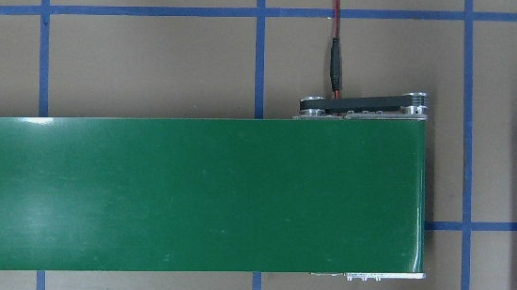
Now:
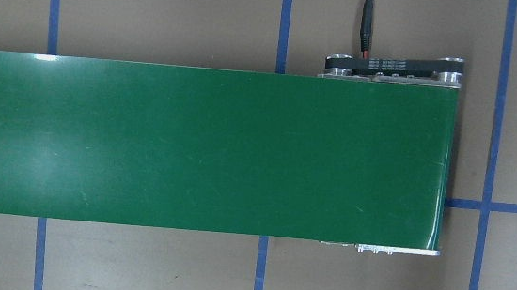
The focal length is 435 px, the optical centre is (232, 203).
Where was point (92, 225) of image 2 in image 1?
[90, 274]
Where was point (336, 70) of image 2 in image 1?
[310, 111]
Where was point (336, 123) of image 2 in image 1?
[315, 160]
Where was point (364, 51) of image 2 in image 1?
[335, 91]
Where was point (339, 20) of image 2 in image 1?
[310, 64]
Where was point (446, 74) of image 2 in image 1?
[412, 108]
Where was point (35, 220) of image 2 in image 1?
[34, 273]
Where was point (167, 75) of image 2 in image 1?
[154, 128]
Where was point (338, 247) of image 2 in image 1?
[328, 277]
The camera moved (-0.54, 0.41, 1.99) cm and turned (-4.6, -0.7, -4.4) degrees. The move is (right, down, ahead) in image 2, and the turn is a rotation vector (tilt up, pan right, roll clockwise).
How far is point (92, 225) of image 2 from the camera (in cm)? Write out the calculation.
In image 1: (90, 274)
Lens distortion: small
Without the rotation = (90, 274) rotated by (4.6, 0.7, 4.4) degrees = (93, 228)
Parallax in y = 228 - 225 = 3 px, too small to triangulate
Depth ≈ 47.0 cm
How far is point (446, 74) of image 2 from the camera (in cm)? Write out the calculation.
In image 1: (412, 108)
Lens distortion: small
Without the rotation = (412, 108) rotated by (4.6, 0.7, 4.4) degrees = (430, 85)
Parallax in x = 430 - 446 = -16 px
Pixels from centre = 430 - 232 = 198 px
Depth = (focal length * move right - pixels from centre * move ahead) / parallax = (435 * (-0.54) - 198 * 1.99) / (-16) = (-234.9 - 394.02) / (-16) = -628.92 / (-16) = 39.3 cm
